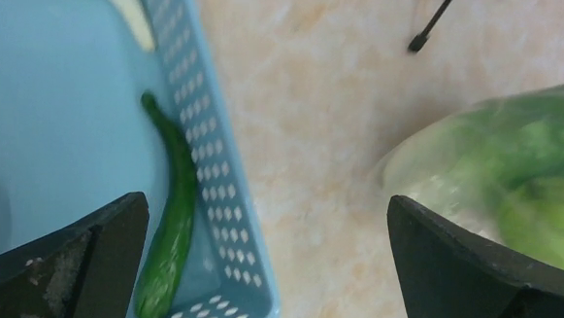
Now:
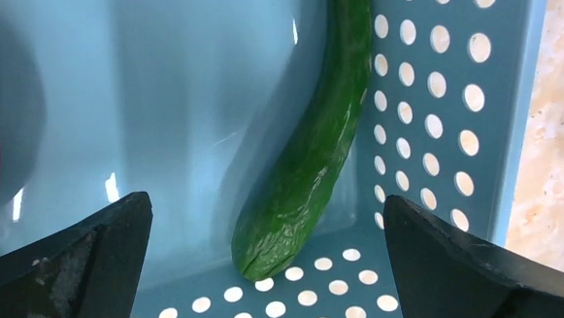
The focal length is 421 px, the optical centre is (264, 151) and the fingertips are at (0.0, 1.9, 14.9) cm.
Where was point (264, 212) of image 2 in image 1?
[148, 267]
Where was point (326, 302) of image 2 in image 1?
out of view
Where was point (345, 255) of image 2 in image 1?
[211, 299]
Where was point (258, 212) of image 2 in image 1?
[145, 270]
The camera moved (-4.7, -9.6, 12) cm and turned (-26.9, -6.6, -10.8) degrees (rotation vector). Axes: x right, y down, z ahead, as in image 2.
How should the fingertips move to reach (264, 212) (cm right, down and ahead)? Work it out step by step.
Match in image 1: (148, 267)
Lens distortion: small
With the camera's turn undone = (148, 267) rotated by (26.9, 6.6, 10.8) degrees = (199, 47)
Parallax in y = 47 − 212 = -165 px
Pixels from centre = 47 − 151 = -104 px
Depth = (focal length × move down − pixels from centre × move ahead) / parallax = (421 × (-9.6) − (-104) × 12) / (-165) = (-4041.6 − (-1248)) / (-165) = -2793.6 / (-165) = 16.9 cm
Right of the camera = (x − centre x) × depth / focal length = (264 − 264) × 16.9 / 421 = 0.0 cm
Down from the camera = (y − centre y) × depth / focal length = (212 − 151) × 16.9 / 421 = 2.4 cm
Offset = (right, down, depth) − fingertips = (0.0, 2.4, 16.9) − (0.0, 1.9, 14.9) = (0.0, 0.5, 2.0) cm
Is that point where the fingertips would close? no
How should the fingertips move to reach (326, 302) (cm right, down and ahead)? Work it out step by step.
Match in image 1: out of view, so can't triangulate
Depth ≈ 17.8 cm
Right of the camera = (x − centre x) × depth / focal length = (326 − 264) × 17.8 / 421 = 2.6 cm
Down from the camera = (y − centre y) × depth / focal length = (302 − 151) × 17.8 / 421 = 6.4 cm
Offset = (right, down, depth) − fingertips = (2.6, 6.4, 17.8) − (0.0, 1.9, 14.9) = (2.6, 4.5, 2.9) cm
Is that point where the fingertips would close? no
